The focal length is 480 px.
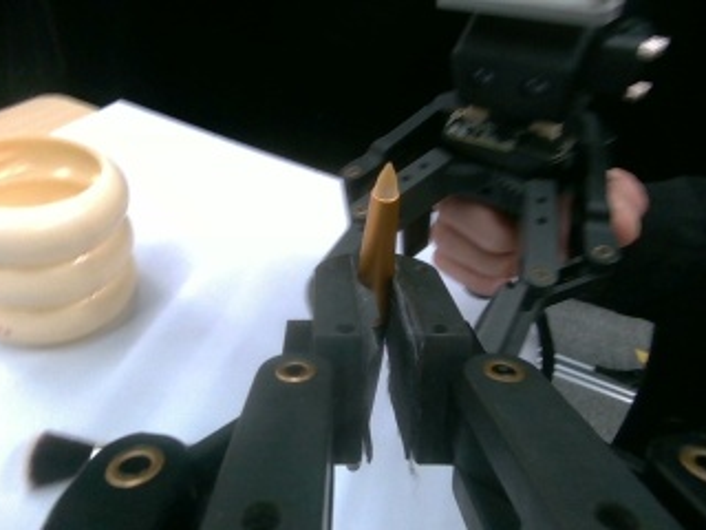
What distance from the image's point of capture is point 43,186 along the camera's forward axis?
28.4 cm

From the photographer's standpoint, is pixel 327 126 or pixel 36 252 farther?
pixel 327 126

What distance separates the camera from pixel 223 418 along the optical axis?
0.909 ft

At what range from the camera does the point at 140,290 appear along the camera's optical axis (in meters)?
0.335

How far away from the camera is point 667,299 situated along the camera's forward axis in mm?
323

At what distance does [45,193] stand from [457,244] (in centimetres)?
24.8

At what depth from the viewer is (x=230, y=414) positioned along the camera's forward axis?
0.919 feet

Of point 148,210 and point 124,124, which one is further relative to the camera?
point 124,124

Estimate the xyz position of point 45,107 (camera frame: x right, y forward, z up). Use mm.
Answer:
(-358, 534, 183)

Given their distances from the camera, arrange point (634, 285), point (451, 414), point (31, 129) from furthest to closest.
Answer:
point (31, 129) > point (634, 285) > point (451, 414)

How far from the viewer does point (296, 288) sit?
373 mm

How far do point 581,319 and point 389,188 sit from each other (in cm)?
162.4

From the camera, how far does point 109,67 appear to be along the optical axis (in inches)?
42.68

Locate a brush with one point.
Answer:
[378, 237]

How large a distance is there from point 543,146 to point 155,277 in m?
0.278

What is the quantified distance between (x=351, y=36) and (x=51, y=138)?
67.0 cm

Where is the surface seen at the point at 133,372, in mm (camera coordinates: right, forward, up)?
(-135, 285, -66)

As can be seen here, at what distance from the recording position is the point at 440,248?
25.9cm
